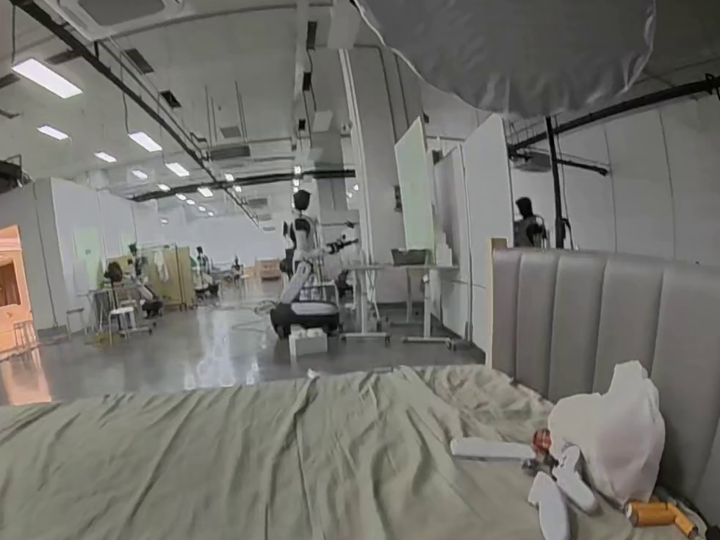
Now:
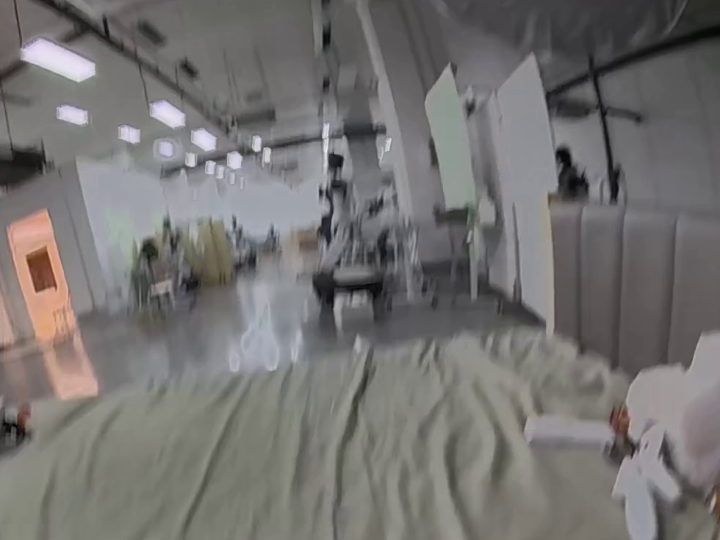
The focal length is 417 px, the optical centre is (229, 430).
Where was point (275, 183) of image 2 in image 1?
[242, 217]
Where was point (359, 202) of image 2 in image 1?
[322, 240]
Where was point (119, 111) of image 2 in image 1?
[99, 133]
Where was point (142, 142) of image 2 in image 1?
[117, 166]
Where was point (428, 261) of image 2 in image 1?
[384, 300]
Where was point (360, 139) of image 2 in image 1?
[329, 180]
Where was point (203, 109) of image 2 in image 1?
[181, 139]
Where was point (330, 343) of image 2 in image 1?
[284, 372]
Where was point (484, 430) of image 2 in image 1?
[412, 447]
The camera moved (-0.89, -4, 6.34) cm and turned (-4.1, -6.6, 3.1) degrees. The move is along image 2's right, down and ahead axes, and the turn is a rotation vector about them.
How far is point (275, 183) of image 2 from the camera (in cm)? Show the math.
Same point in image 1: (242, 217)
Lens distortion: too large to triangulate
Estimated depth ≈ 638.0 cm
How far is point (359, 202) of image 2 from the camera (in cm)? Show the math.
Same point in image 1: (322, 240)
Lens distortion: too large to triangulate
Estimated depth ≈ 347.5 cm
